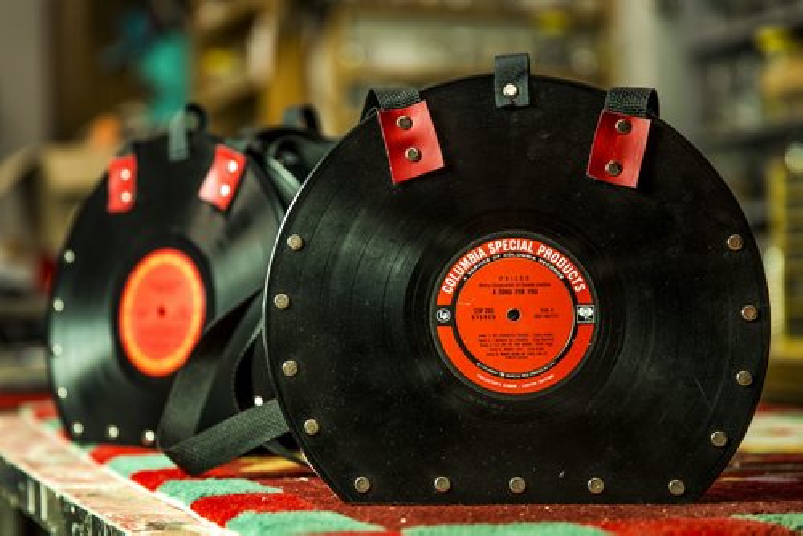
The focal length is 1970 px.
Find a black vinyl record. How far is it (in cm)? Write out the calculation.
Pixel: (550, 265)
Opposite edges: (265, 304), (766, 323)
Apparent span = √((766 − 265)² + (323 − 304)²) = 501 px
True span ≈ 30.2 cm
Depth = focal length × true span ÷ apparent span = 1970 × 30.2 ÷ 501 = 118.8 cm
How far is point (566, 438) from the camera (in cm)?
117.4
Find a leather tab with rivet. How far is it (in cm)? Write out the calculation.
Pixel: (622, 137)
Opposite edges: (607, 182), (636, 89)
Apparent span = √((636 − 607)² + (182 − 89)²) = 97 px
True span ≈ 5.9 cm
Depth = focal length × true span ÷ apparent span = 1970 × 5.9 ÷ 97 = 119.8 cm
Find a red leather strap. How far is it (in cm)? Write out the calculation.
Pixel: (410, 142)
Opposite edges: (403, 108), (416, 175)
Apparent span = √((416 − 403)² + (175 − 108)²) = 68 px
True span ≈ 4.2 cm
Depth = focal length × true span ÷ apparent span = 1970 × 4.2 ÷ 68 = 121.7 cm
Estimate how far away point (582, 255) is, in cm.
118.4
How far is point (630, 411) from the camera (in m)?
1.174
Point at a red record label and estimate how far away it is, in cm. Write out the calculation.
Pixel: (514, 315)
Opposite edges: (434, 308), (595, 323)
Apparent span = √((595 − 434)² + (323 − 308)²) = 162 px
True span ≈ 9.7 cm
Depth = focal length × true span ÷ apparent span = 1970 × 9.7 ÷ 162 = 118.0 cm
